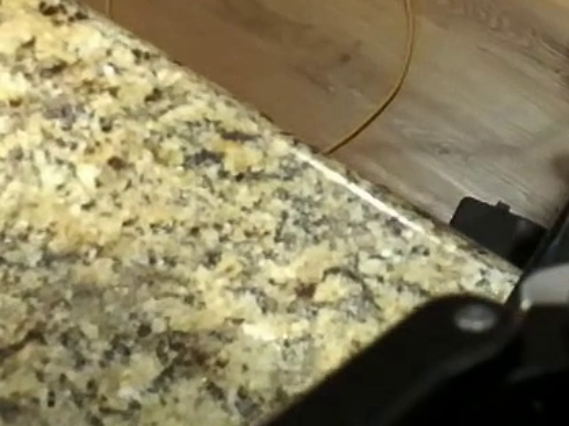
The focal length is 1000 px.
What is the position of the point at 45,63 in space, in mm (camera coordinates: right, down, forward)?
(-102, -67, 474)

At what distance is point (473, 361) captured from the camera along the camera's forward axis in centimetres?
11.1

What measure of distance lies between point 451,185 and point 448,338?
4.103 ft

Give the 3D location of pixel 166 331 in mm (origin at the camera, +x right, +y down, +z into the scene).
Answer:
(-45, 47, 426)

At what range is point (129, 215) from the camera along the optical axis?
17.54 inches

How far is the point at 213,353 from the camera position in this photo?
0.421 m

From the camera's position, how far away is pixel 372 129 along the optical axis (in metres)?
1.385

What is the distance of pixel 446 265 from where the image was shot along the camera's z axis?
42.3 centimetres

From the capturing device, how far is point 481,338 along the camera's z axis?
11.5 centimetres

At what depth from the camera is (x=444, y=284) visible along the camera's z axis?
420 millimetres

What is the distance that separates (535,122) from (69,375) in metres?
1.053

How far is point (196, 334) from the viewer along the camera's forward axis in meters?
0.424

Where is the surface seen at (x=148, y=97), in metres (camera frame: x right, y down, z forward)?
(-0.058, -0.052, 0.464)

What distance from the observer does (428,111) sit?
1.386 meters

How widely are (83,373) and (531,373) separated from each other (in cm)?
32.7
